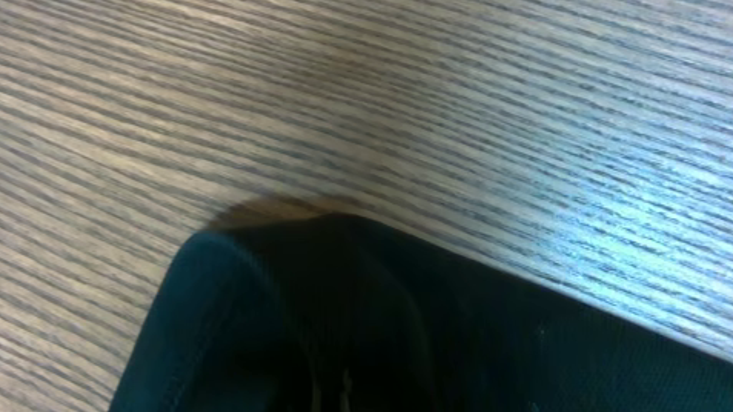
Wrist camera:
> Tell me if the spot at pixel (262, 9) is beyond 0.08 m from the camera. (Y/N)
Y.
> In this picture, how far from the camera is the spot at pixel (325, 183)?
Approximately 0.128 m.
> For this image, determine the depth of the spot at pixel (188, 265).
Approximately 0.129 m.
